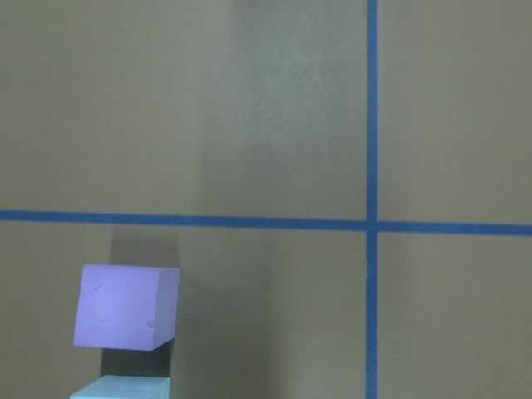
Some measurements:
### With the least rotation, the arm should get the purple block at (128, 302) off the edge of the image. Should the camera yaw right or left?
right

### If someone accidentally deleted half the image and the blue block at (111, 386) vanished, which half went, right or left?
left

